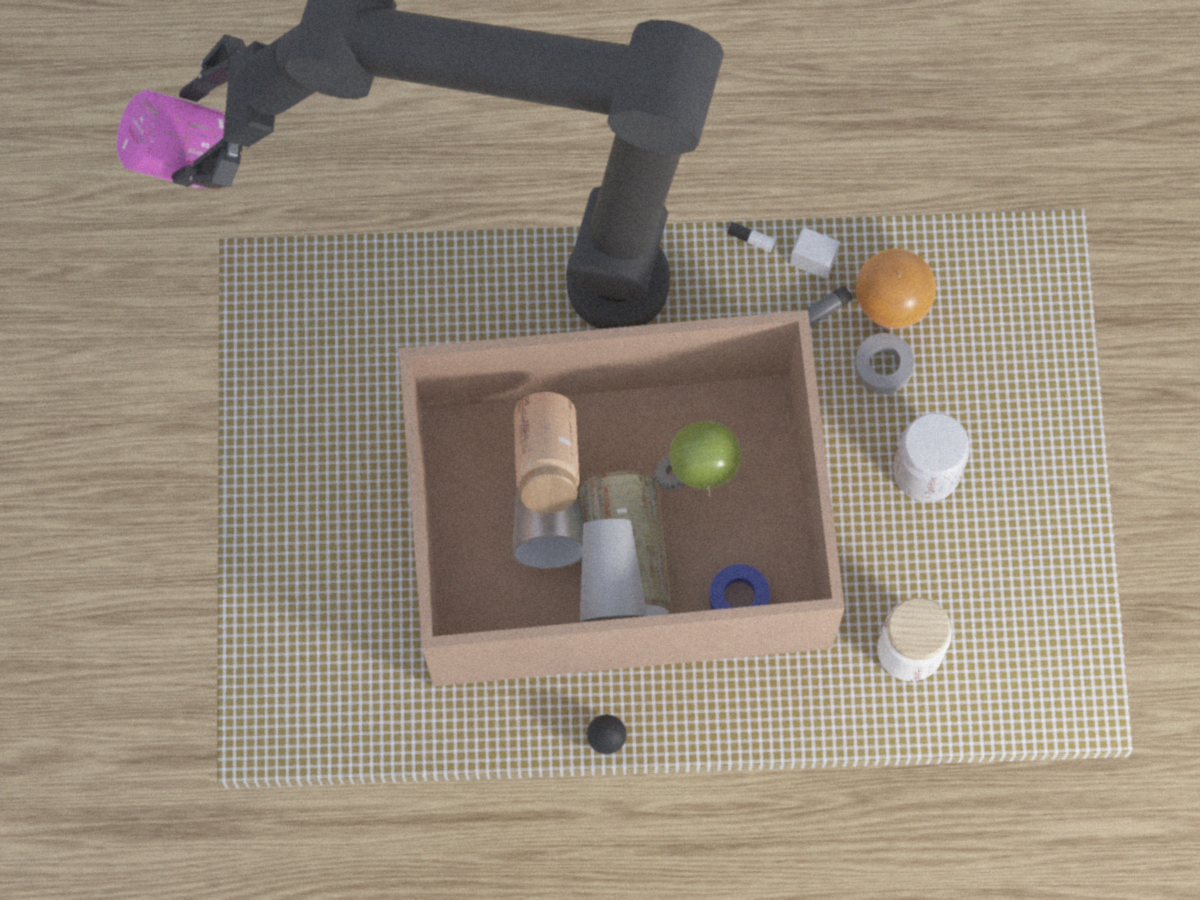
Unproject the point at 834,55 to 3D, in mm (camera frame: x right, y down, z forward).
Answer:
(326, -548, 4071)

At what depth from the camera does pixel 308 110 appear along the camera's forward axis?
4.052 meters

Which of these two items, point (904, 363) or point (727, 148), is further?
point (727, 148)

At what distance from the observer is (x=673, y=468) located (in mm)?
2874

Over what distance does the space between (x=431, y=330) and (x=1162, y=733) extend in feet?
4.190

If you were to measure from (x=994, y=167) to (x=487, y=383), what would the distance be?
129.9cm

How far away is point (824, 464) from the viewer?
9.221 feet

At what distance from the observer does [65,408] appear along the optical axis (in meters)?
3.930

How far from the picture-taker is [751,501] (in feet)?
9.756

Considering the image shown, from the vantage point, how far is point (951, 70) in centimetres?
406.3

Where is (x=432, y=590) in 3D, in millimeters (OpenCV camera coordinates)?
(-164, 137, 2863)

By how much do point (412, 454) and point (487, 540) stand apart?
0.603 ft

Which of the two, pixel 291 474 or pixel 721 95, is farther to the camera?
pixel 721 95

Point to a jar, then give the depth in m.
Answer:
(914,639), 2.834 m

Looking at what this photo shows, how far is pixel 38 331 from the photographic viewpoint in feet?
12.997

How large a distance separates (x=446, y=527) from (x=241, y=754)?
1.005 feet

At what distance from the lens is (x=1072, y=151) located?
13.212 ft

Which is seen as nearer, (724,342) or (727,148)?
(724,342)
